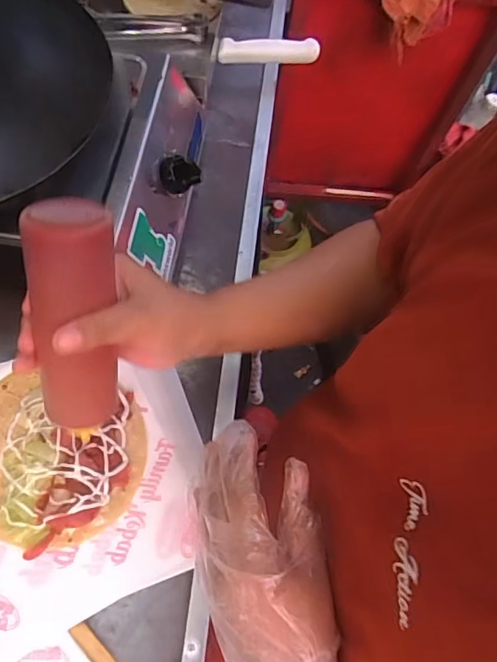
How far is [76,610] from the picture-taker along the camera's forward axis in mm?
420

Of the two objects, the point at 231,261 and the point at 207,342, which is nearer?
the point at 207,342

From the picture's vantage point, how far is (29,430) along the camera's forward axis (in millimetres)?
471

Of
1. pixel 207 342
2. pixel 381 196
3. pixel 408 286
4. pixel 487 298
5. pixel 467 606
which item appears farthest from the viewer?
pixel 381 196

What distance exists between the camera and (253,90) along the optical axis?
0.79 m

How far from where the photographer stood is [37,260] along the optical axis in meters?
0.30

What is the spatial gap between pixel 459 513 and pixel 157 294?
0.796 ft

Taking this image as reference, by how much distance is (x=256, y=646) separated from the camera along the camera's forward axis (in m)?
0.31

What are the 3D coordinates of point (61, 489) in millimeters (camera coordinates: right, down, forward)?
(-174, 147, 451)

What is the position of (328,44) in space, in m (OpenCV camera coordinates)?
(0.170, -0.616, 1.080)

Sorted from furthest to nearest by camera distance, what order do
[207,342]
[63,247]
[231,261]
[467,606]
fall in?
[231,261] → [207,342] → [63,247] → [467,606]

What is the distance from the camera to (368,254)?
45.6cm

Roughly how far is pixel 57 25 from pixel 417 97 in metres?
1.05

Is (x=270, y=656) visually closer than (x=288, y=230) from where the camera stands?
Yes

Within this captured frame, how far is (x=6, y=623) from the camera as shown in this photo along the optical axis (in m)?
0.41

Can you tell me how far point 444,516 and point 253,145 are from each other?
55.4 cm

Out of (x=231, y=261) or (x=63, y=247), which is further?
(x=231, y=261)

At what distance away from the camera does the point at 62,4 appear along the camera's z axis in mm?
496

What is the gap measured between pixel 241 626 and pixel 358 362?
7.27 inches

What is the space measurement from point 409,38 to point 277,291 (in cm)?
87.1

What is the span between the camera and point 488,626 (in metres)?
0.21

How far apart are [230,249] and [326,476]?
1.058ft

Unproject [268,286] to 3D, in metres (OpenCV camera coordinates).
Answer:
(0.016, -0.039, 0.435)
